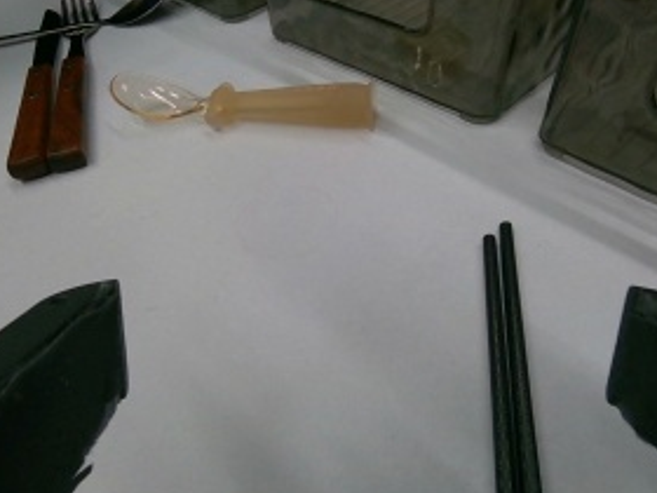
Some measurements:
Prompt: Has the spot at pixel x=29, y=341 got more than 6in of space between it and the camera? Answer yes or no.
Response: No.

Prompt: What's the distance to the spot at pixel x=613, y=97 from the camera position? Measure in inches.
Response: 7.0in.

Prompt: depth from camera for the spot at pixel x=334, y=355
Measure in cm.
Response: 15.3cm.

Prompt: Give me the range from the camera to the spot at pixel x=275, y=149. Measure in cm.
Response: 22.7cm.

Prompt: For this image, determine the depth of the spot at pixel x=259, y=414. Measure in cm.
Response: 14.2cm.

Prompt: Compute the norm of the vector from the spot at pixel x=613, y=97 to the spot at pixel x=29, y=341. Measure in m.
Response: 0.189m.

